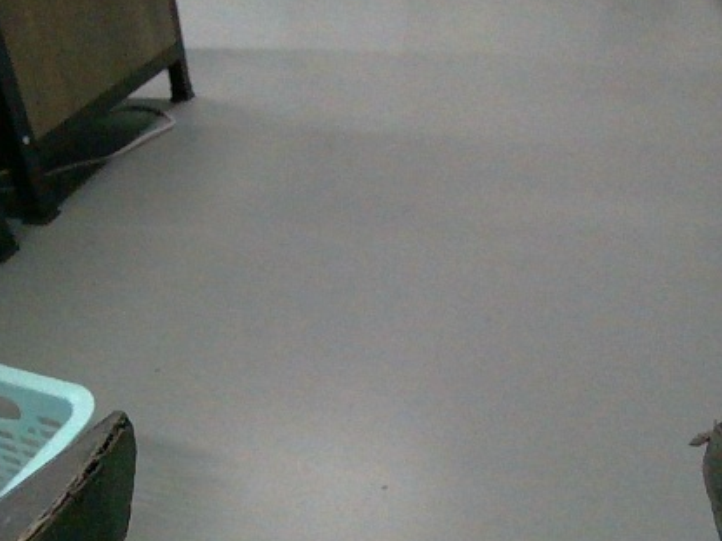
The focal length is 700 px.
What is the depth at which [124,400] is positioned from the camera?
2.823 ft

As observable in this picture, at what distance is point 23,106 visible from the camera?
3.777 feet

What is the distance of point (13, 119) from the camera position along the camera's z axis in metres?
1.122

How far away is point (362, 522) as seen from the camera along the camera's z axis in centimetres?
70.1

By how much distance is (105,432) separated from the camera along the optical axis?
3.54 inches

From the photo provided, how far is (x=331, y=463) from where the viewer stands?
0.769 metres
